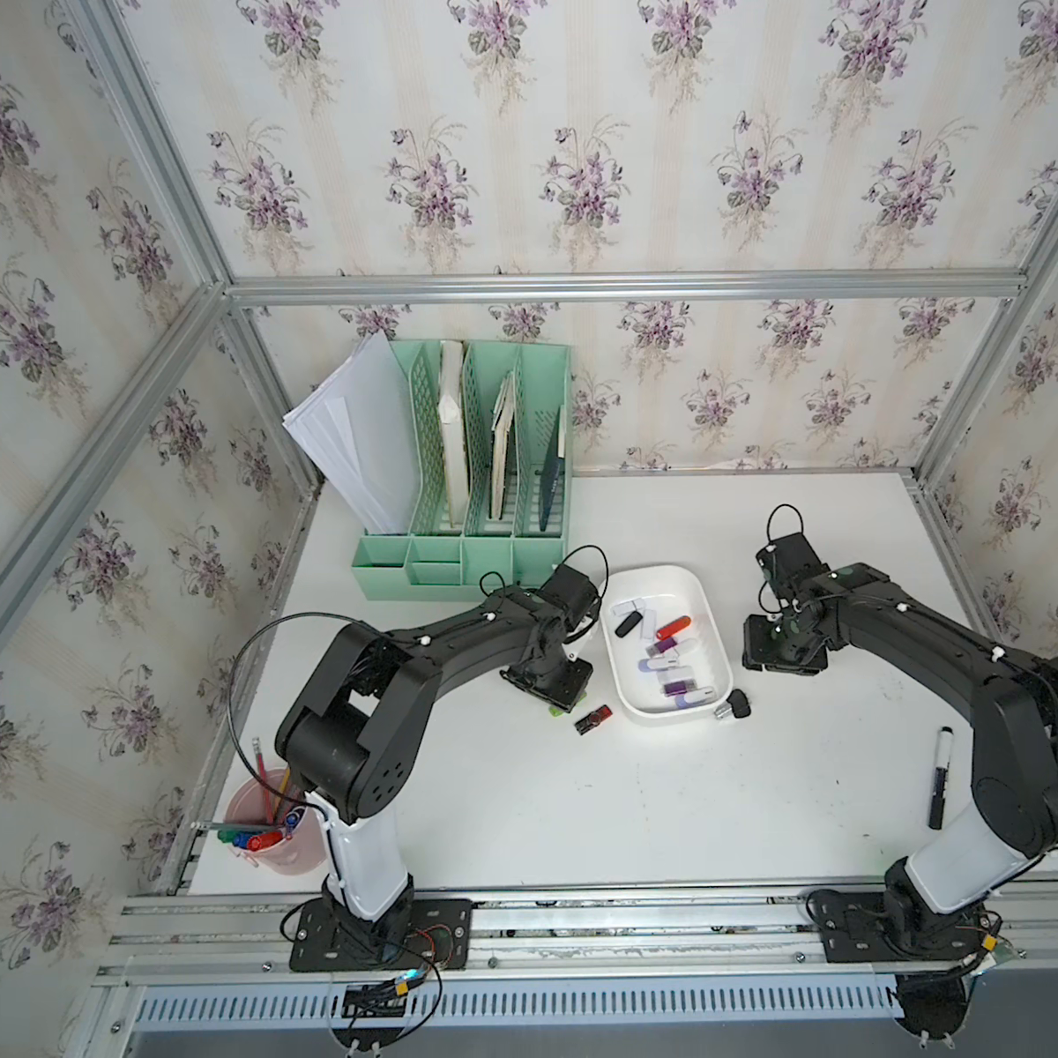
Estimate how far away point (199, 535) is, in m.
0.941
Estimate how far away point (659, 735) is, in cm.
91.1
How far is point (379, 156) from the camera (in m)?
0.853
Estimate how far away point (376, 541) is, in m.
1.038
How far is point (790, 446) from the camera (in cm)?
124.9
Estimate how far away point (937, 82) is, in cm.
80.1
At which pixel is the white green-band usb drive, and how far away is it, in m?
(569, 773), 0.871 m
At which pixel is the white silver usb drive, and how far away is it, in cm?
(473, 725), 91.3 cm
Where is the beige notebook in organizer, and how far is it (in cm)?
(509, 391), 106.7 cm
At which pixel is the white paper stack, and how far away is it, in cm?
(359, 429), 96.7 cm
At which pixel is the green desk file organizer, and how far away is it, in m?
(489, 434), 1.004 m
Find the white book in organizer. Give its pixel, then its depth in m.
(450, 409), 0.940 m
